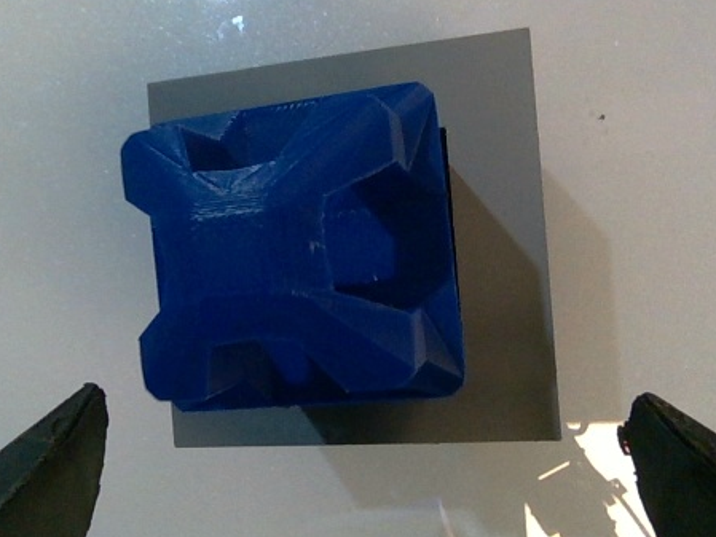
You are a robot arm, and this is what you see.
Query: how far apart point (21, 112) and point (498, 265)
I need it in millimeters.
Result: Approximately 202 millimeters
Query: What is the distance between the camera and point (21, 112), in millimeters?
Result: Approximately 241 millimeters
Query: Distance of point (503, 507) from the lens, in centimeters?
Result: Approximately 21.5 centimeters
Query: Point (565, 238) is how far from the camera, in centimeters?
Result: Approximately 21.1 centimeters
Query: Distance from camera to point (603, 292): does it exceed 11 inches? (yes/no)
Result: No
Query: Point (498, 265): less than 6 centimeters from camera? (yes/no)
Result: No
